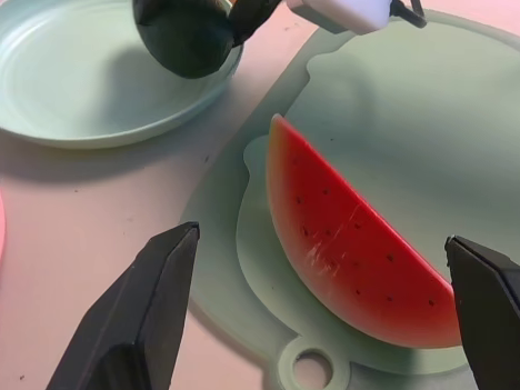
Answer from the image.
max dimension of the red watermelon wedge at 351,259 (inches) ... 4
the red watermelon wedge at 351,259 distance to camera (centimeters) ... 18
